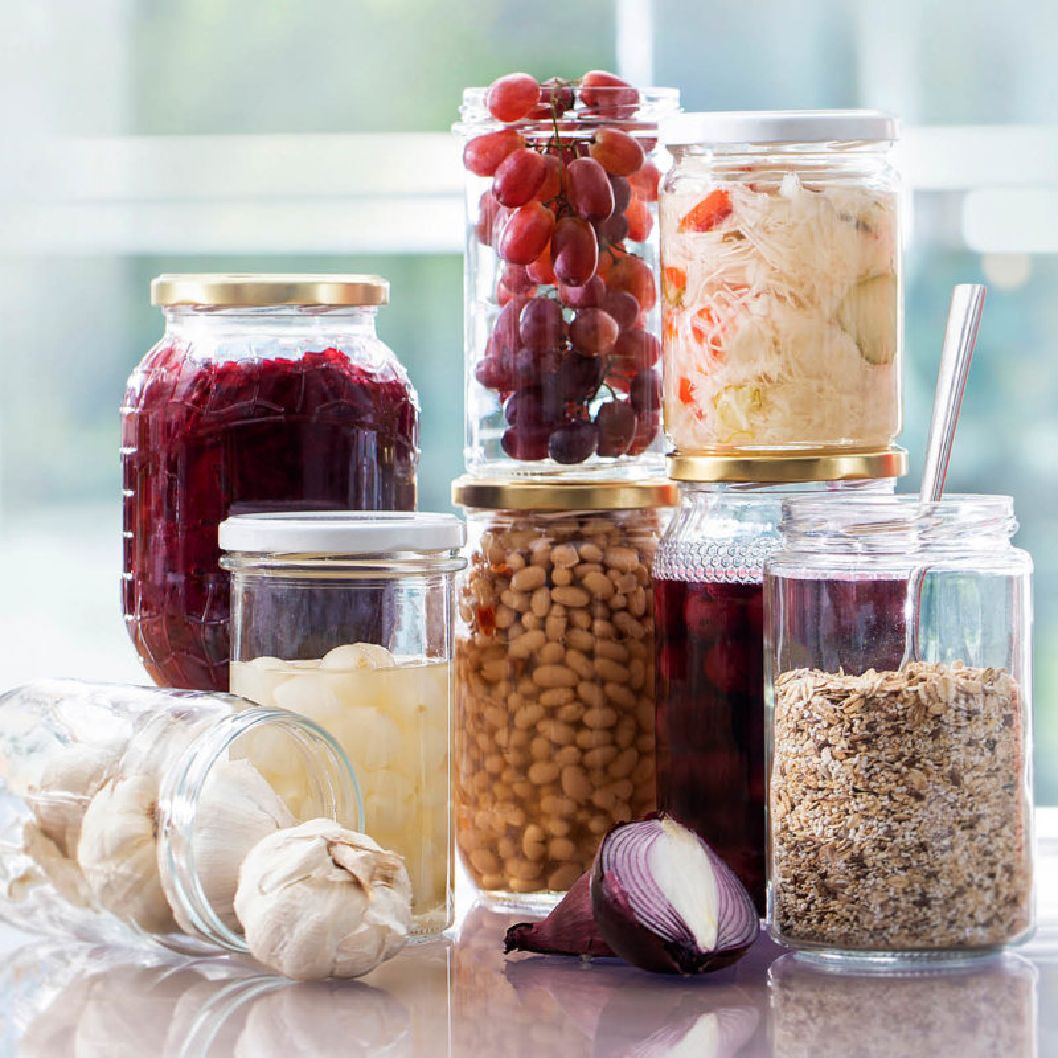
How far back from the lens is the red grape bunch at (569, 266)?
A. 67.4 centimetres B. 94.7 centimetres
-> B
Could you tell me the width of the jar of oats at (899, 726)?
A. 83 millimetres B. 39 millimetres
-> A
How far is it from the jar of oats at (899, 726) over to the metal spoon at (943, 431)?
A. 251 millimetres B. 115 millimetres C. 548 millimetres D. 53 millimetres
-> B
